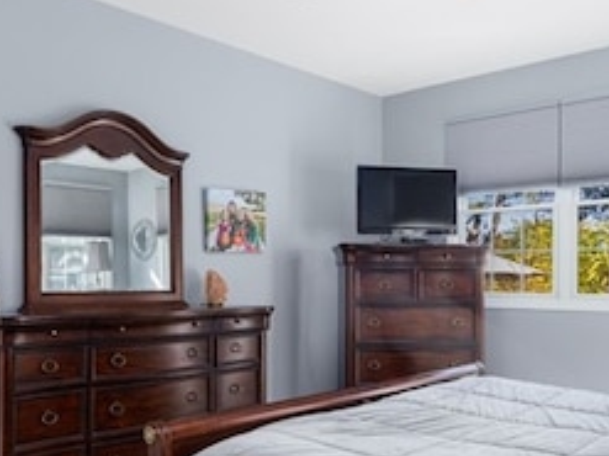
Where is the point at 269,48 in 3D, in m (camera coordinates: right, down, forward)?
(-0.24, -1.20, 4.69)

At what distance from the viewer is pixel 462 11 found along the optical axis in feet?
13.2

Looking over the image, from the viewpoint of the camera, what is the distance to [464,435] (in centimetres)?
212

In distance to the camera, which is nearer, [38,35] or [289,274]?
[38,35]

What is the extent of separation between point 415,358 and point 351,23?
2213 mm

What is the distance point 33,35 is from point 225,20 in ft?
3.74

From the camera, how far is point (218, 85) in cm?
455

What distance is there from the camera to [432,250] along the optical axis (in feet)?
15.1

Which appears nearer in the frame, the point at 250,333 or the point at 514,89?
the point at 250,333

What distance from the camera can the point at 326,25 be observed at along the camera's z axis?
14.1ft

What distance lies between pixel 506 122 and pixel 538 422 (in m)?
3.16

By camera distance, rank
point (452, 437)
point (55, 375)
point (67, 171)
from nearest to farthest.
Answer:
point (452, 437), point (55, 375), point (67, 171)

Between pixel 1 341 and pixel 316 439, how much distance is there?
1.67 metres

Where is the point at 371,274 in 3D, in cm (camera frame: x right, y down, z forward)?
(46, 34, 464)

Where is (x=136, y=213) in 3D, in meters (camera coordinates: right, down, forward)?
(-0.98, -0.07, 3.93)

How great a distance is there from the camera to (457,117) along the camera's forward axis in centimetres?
531

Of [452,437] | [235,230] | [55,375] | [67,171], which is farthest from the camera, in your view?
[235,230]

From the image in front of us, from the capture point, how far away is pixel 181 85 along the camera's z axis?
4.32m

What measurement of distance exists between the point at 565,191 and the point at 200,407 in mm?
2933

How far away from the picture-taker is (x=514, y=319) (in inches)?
192

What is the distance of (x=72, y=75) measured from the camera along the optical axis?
378 cm

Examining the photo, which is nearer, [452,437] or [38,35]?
[452,437]

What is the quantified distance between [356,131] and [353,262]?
4.56ft
